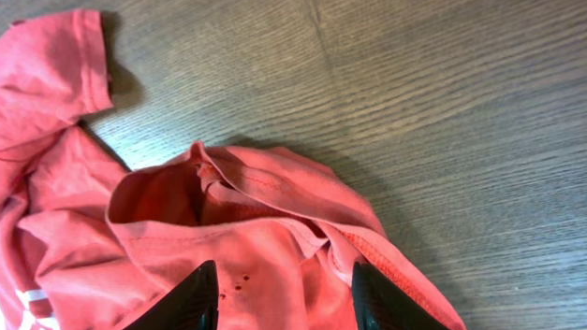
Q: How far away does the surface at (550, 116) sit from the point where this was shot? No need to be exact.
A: 0.14 meters.
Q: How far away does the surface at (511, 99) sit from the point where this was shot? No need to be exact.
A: 0.15 meters.
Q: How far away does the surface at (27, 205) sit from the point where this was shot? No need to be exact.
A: 0.21 meters.
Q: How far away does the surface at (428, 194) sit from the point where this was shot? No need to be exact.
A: 0.16 meters.
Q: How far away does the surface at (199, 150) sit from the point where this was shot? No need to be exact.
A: 0.16 meters.
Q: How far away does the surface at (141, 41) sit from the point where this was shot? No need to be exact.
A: 0.19 meters.
